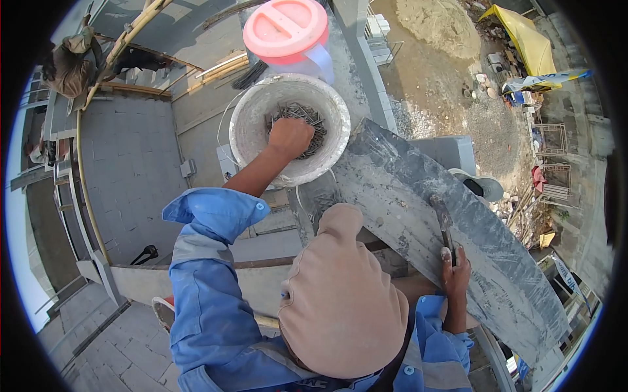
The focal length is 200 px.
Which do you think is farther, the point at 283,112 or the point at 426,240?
the point at 283,112

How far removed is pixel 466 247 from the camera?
38.6cm

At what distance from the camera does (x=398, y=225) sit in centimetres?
47.1

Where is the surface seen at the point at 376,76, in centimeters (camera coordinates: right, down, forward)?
(51.6, -101.3, 135.5)

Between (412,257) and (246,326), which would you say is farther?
(412,257)

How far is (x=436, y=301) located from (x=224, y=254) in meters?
0.477

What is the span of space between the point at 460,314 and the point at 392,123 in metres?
1.484

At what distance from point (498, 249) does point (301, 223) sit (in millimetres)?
584

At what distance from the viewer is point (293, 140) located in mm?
405

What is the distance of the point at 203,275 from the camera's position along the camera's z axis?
22.8 cm

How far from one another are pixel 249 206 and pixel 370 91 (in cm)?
161.8

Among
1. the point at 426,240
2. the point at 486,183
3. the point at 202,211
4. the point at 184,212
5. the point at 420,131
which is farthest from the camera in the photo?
the point at 420,131

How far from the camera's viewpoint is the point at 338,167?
1.771ft

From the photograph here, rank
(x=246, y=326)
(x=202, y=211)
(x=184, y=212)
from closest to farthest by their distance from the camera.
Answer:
1. (x=246, y=326)
2. (x=202, y=211)
3. (x=184, y=212)

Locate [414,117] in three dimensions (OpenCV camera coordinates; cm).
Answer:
(268.8, -217.5, 447.7)

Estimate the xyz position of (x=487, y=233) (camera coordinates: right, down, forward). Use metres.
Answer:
(0.440, 0.085, 0.359)

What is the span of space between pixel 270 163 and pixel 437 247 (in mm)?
442

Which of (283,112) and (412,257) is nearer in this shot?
(412,257)

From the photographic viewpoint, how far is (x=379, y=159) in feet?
1.603

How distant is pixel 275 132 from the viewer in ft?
1.335

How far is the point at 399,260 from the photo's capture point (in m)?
0.543

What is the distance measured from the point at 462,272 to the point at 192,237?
0.518 m

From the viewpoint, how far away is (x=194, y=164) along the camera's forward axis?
99.56 inches
